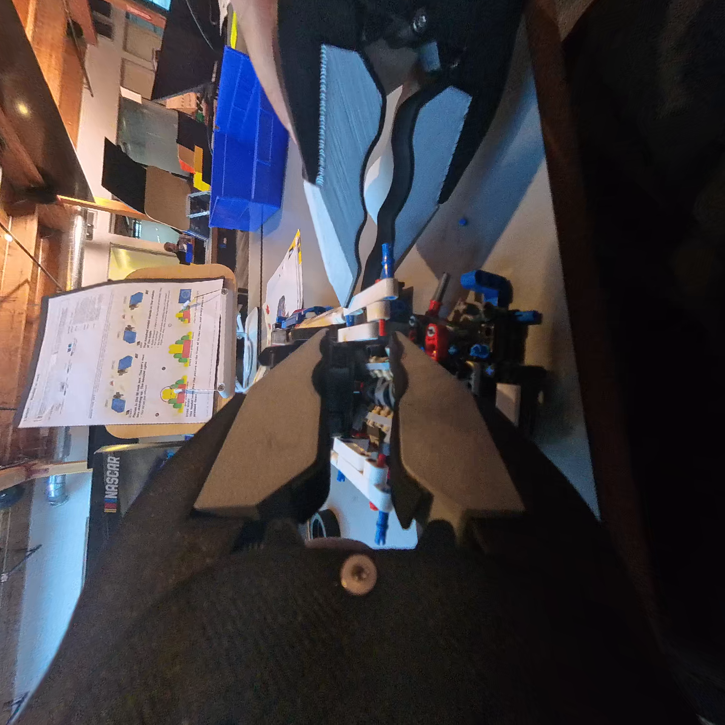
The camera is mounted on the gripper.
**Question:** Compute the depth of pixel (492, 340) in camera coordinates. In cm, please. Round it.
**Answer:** 13 centimetres

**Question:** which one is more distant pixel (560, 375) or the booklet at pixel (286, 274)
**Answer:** The booklet at pixel (286, 274)

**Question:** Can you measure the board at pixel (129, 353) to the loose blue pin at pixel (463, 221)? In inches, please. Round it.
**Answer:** 26 inches

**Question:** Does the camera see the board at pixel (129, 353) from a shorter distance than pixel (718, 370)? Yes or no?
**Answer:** No

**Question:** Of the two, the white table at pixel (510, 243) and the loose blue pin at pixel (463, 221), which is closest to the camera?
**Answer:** The white table

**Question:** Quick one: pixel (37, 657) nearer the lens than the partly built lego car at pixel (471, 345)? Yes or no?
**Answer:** No

